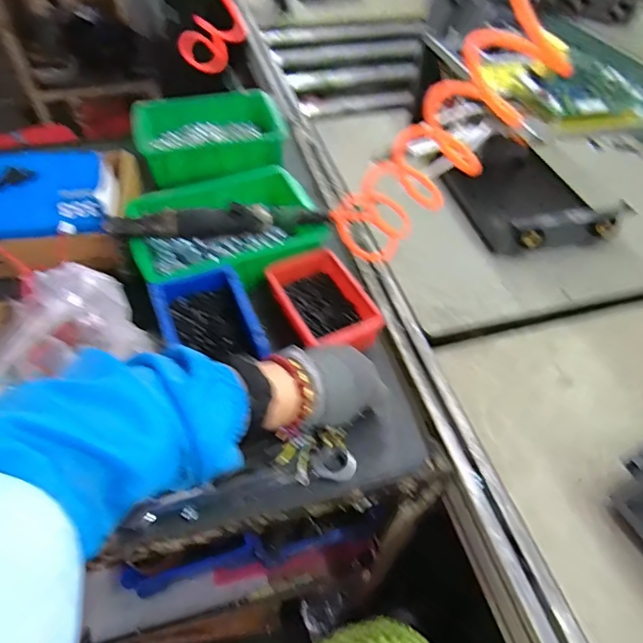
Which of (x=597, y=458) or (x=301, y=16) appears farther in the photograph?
(x=301, y=16)

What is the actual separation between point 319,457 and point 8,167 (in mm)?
580

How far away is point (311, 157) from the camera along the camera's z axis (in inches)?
34.53

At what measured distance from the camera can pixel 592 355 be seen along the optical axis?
60.4cm

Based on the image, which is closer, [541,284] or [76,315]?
[76,315]

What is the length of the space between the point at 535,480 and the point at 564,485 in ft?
0.095

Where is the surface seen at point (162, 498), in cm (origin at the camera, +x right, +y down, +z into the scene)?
(-15.6, 17.4, 46.5)

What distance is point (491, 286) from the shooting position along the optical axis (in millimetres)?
695

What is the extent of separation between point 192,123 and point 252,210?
1.307 ft

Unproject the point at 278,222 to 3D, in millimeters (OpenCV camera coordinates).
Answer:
(-57, -131, 624)

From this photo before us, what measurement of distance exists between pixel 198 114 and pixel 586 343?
0.767m

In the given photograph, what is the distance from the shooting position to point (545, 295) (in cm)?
67.7

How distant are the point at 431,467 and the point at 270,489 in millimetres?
170

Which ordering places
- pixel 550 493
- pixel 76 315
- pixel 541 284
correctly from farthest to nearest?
pixel 541 284 > pixel 550 493 > pixel 76 315

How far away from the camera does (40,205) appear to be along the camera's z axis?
0.649 m

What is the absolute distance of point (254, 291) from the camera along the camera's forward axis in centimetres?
62.3

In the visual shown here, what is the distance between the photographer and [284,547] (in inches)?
31.31

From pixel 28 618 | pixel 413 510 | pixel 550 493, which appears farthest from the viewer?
pixel 413 510

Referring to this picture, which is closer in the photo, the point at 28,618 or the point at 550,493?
the point at 28,618

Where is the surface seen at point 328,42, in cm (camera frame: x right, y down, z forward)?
(2.0, -79.7, 135.2)

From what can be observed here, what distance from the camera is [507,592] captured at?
1.496 ft

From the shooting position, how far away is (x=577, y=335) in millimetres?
627

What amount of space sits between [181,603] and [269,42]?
51.95 inches
